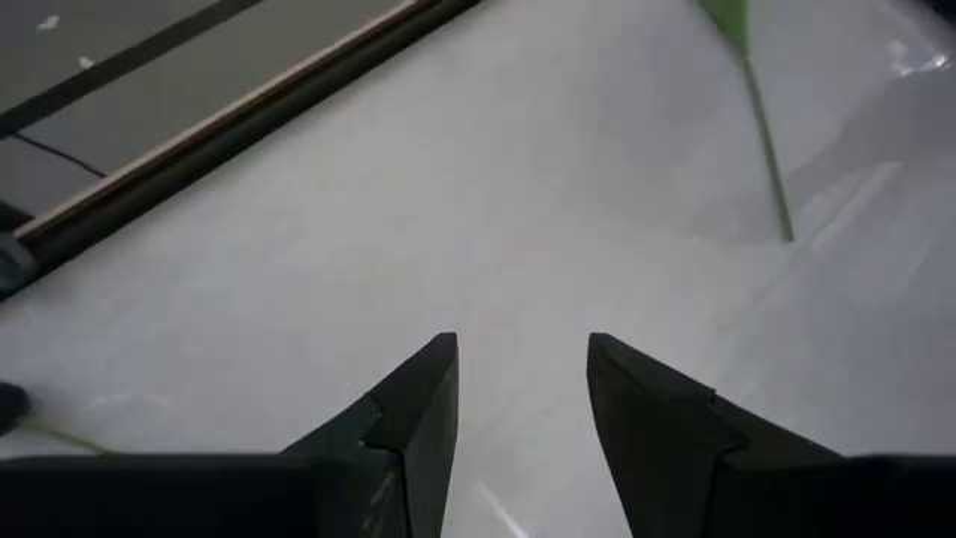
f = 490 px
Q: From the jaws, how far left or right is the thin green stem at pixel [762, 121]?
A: 23.3 centimetres to the right
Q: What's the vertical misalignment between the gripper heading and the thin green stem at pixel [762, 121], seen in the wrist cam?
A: 3.7 centimetres up
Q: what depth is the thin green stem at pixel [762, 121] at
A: Approximately 41.7 centimetres
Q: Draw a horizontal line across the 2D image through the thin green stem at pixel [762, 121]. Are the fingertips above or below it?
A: Below
